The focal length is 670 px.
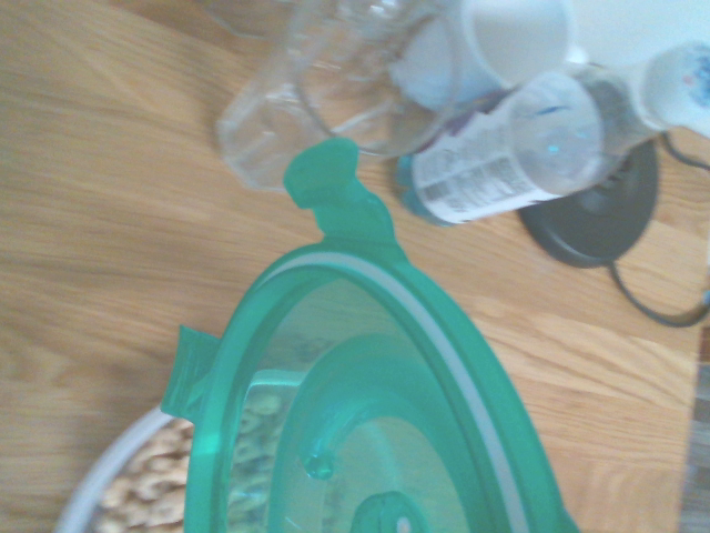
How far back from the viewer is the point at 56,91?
0.349 meters

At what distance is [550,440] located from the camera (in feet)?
1.567

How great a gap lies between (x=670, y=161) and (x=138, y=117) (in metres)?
0.419

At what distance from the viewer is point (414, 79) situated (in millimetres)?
393

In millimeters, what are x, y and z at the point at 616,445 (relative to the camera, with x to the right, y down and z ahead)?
(194, 139, 508)

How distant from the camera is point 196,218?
0.375 metres

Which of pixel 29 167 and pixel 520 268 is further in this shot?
pixel 520 268

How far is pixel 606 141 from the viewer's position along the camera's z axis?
0.304 m

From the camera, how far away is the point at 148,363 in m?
0.356

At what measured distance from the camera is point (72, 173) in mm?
348

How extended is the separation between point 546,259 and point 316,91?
0.677ft

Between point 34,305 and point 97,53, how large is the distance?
0.136 metres

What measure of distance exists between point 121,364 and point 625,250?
0.362 m

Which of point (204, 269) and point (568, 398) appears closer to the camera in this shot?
point (204, 269)

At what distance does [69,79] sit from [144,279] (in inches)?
4.35

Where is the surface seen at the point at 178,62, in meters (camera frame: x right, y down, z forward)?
(-0.100, -0.111, 0.379)

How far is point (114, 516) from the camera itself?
320 millimetres

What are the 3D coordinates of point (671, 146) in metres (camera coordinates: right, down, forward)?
(0.256, -0.093, 0.552)

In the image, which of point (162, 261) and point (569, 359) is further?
point (569, 359)

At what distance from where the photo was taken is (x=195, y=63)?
0.383 m

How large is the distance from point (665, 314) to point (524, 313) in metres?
0.143
